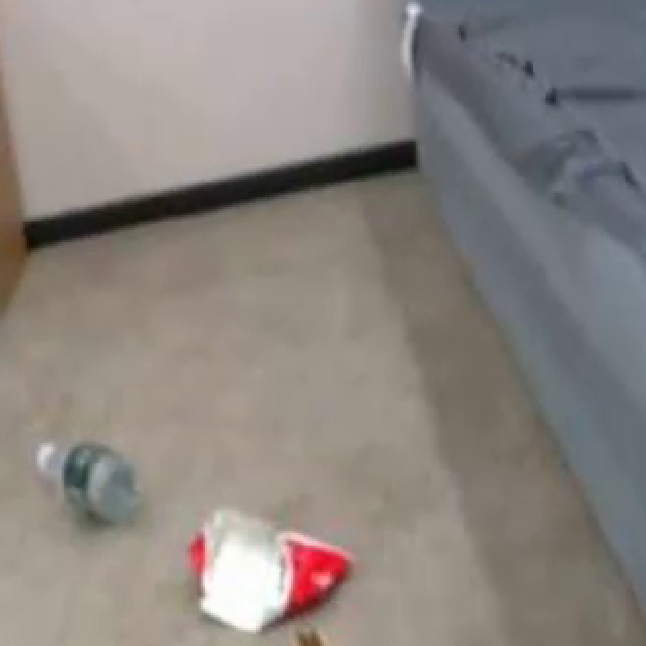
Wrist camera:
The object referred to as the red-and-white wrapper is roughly fourteen centimetres long.
